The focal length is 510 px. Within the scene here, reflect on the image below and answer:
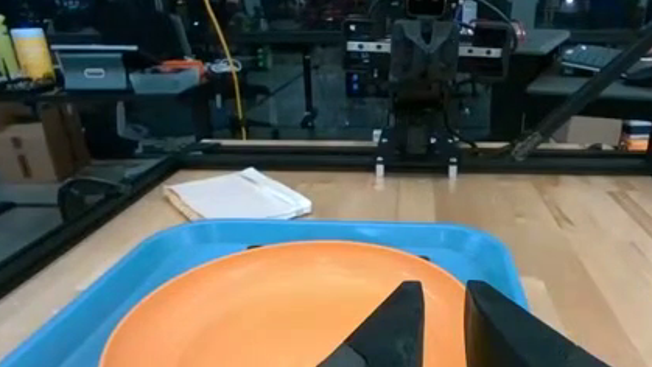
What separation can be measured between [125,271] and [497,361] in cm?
44.2

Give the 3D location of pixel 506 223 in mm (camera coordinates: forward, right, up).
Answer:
(571, 213, -47)

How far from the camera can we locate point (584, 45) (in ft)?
3.97

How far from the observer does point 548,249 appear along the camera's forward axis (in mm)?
501

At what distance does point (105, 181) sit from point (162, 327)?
0.34m

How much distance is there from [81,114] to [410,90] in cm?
290.1

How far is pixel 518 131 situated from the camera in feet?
3.75

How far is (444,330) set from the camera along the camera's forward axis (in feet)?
1.19

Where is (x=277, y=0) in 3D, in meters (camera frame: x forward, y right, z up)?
(3.423, -0.297, 1.182)

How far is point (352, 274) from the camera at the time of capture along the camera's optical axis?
1.440 feet

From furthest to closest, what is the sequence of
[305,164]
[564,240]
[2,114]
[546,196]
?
[2,114]
[305,164]
[546,196]
[564,240]

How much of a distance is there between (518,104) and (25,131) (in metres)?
2.76

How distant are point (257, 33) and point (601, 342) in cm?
340.5

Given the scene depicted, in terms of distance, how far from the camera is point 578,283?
435mm

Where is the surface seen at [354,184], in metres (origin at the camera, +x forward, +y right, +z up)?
(0.724, 0.042, -0.002)

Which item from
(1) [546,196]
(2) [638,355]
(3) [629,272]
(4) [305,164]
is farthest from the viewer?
(4) [305,164]

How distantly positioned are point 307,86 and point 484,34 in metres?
3.13

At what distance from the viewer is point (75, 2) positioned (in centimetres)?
339.8

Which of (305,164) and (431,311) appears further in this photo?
(305,164)

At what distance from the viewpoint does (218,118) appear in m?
2.54

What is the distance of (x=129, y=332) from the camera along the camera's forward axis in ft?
1.18

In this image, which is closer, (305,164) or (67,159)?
(305,164)

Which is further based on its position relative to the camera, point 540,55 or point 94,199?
point 540,55
